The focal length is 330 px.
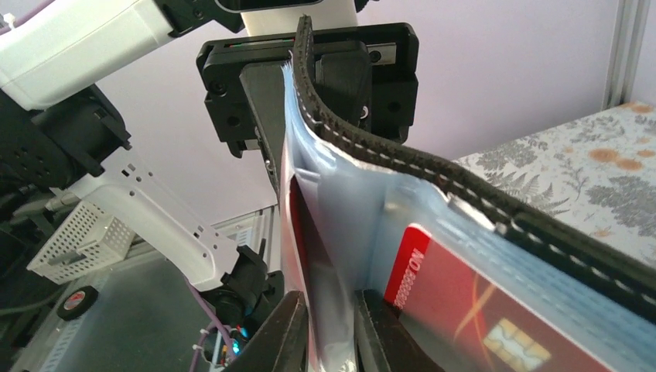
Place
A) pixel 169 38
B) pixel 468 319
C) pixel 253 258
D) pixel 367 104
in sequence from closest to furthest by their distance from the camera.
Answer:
pixel 468 319, pixel 367 104, pixel 169 38, pixel 253 258

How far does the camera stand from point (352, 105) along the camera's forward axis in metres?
0.12

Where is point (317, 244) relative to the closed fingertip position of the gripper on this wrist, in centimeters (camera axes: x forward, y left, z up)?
(-1.2, 0.5, 2.0)

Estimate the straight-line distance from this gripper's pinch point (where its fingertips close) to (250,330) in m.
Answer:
0.44

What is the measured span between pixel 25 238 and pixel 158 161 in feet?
6.26

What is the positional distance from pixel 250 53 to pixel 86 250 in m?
0.87

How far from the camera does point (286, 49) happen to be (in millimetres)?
138

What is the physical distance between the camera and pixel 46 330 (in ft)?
2.32

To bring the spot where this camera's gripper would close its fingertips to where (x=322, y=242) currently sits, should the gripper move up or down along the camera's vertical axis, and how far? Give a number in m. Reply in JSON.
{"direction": "up", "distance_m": 0.020}

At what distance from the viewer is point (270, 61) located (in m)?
0.14

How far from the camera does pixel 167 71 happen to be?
1.952 feet

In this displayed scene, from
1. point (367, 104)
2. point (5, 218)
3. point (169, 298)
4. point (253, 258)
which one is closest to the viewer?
point (367, 104)

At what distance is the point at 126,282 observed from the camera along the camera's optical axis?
0.74 m

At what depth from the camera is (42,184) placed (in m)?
0.32

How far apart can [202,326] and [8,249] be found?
1962mm

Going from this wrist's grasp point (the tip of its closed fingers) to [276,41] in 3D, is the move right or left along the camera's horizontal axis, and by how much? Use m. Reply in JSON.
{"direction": "left", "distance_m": 0.025}

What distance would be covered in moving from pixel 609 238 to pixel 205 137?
0.70m

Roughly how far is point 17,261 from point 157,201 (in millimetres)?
2137

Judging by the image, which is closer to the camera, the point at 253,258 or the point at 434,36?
the point at 253,258

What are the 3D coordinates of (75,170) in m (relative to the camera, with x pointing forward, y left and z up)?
(0.322, 0.249, 0.018)

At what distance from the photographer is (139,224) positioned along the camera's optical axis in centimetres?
36.8

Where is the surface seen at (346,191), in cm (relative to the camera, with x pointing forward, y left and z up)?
(7.0, -0.4, -0.1)

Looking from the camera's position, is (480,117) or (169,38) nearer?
(169,38)

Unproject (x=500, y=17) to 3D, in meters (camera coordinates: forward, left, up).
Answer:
(0.583, -0.304, 0.304)

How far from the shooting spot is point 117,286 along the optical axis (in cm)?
74.6

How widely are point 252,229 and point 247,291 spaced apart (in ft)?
1.04

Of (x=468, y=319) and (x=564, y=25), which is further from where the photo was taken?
(x=564, y=25)
